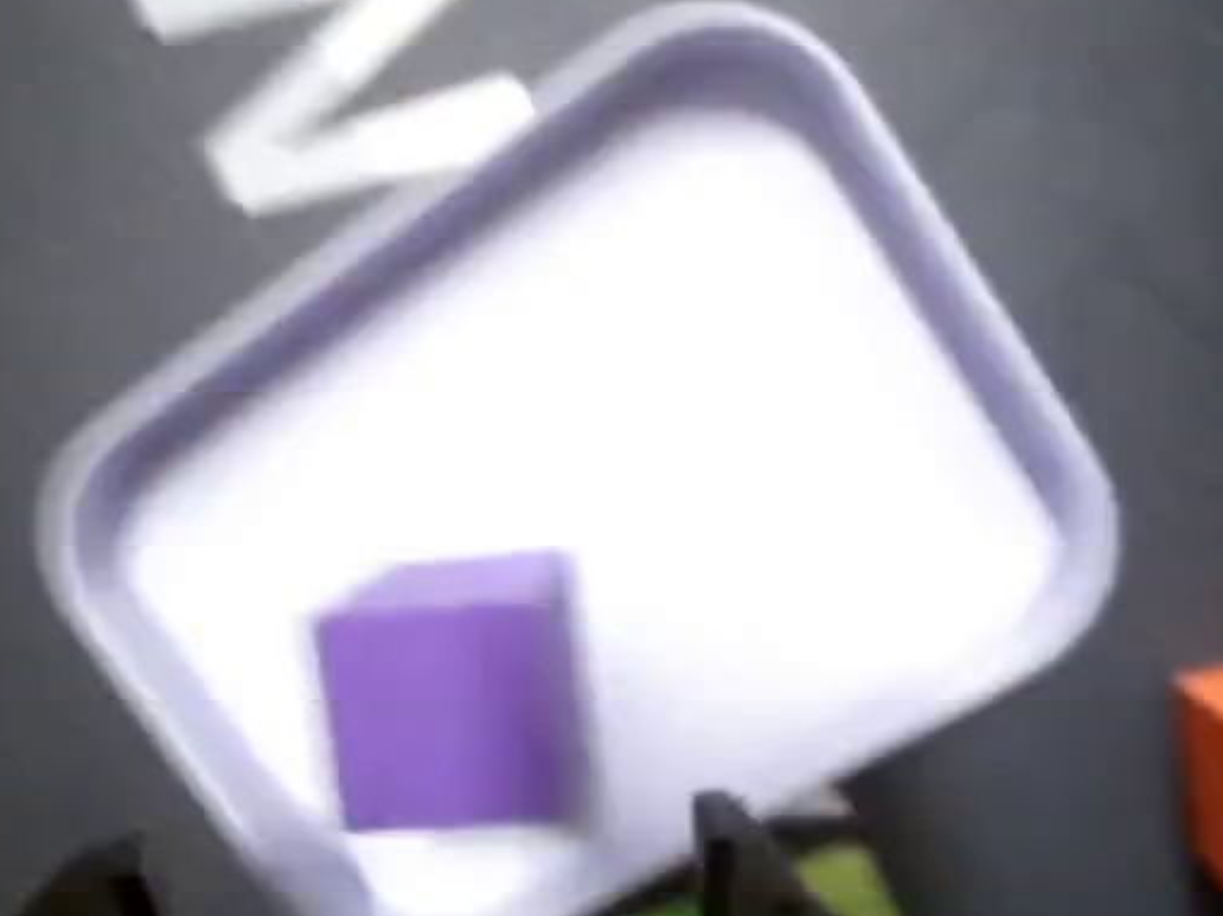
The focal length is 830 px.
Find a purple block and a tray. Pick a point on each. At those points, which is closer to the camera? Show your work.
Purple block: pixel (448, 659), depth: about 8.5 cm
Tray: pixel (688, 347), depth: about 11.2 cm
Compare the depths: 8.5 < 11.2
Closer to the camera: purple block
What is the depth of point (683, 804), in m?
0.119
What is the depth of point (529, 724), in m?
0.086
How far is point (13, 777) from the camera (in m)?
0.129
